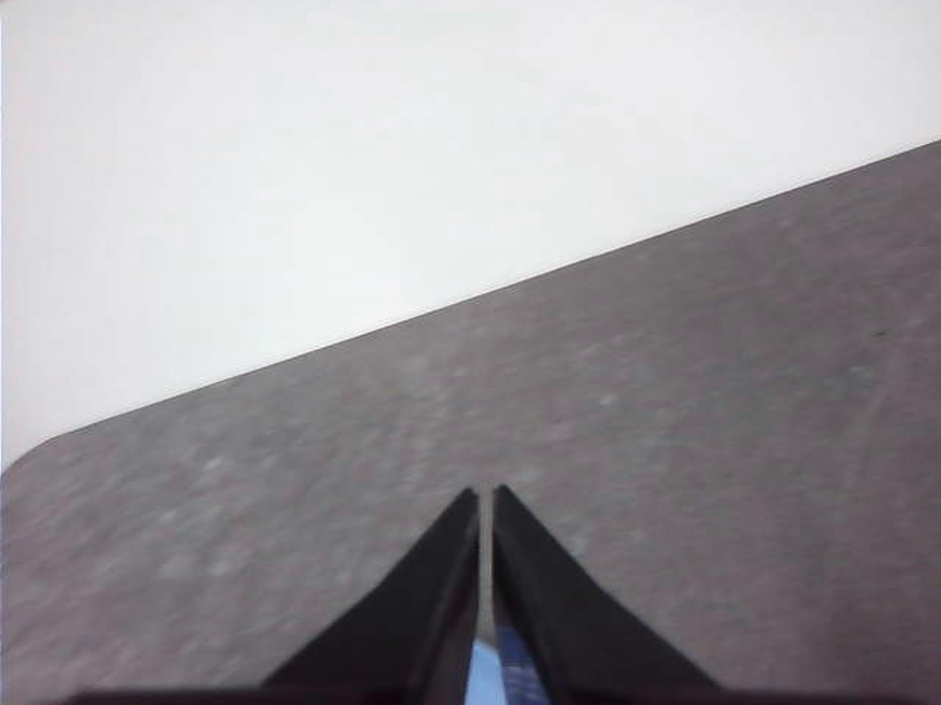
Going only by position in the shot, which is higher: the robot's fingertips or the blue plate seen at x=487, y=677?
the robot's fingertips
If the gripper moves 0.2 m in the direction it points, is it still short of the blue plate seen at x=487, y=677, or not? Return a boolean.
false
